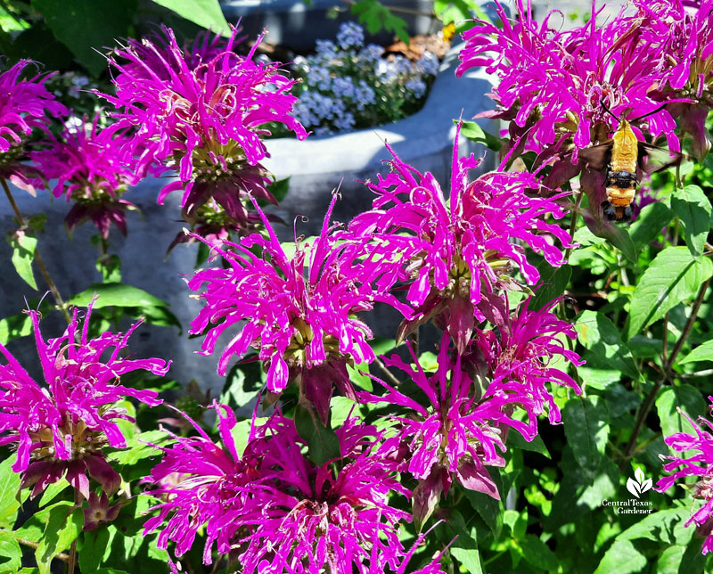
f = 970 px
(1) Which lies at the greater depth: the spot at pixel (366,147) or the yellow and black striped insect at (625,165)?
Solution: the spot at pixel (366,147)
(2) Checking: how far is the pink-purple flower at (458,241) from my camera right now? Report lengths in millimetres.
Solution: 311 mm
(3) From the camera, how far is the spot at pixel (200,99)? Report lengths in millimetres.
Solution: 369 mm
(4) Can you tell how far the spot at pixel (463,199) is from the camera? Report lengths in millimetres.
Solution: 317 mm
